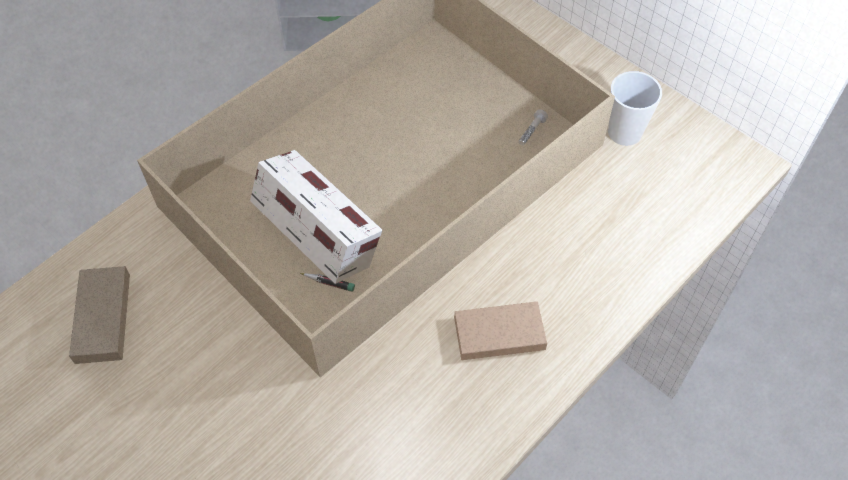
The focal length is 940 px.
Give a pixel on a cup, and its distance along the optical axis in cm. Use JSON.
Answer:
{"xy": [633, 95], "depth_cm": 152.1}

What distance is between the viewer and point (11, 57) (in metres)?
2.934

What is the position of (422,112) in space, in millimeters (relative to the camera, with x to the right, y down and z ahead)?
(-3, -213, 1576)

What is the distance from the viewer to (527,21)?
5.549ft

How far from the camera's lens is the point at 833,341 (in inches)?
94.13

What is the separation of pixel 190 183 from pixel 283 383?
1.250 ft

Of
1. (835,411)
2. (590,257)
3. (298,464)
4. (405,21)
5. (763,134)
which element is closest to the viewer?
(298,464)

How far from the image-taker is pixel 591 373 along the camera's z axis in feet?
4.342

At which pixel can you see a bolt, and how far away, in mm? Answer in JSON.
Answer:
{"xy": [538, 119], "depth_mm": 1544}

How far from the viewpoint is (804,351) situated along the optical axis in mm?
2377

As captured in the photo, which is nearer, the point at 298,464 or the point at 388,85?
the point at 298,464

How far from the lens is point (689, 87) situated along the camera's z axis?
157.2 cm

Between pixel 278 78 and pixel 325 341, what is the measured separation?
0.460 meters

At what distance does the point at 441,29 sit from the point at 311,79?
0.906ft

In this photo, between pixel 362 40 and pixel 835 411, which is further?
pixel 835 411

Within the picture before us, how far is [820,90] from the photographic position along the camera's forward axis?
138.1 centimetres

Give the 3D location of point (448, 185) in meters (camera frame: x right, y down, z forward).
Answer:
(0.039, -0.086, 1.495)

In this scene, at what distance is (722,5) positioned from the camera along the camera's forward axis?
4.629 feet

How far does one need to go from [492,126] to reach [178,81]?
1.601 m
